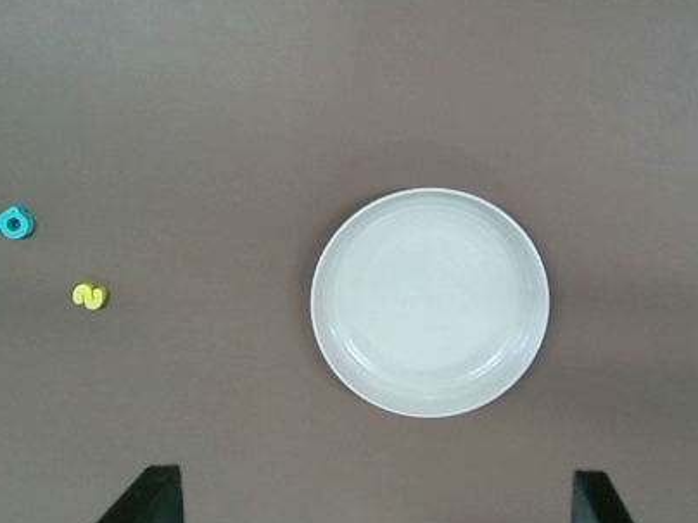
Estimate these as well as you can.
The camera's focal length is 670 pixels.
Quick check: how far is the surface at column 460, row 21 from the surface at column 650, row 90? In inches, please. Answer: Looks like 6.6 in.
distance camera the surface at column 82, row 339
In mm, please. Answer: The surface at column 82, row 339 sits about 615 mm away.
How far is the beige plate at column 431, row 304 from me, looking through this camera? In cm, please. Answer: Around 57.2 cm.
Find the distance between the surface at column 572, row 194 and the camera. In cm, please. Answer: The camera is 54.6 cm from the surface at column 572, row 194.
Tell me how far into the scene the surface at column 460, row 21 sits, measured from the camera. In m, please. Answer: 0.526 m or so.
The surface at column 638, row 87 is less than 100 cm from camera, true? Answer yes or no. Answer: Yes.
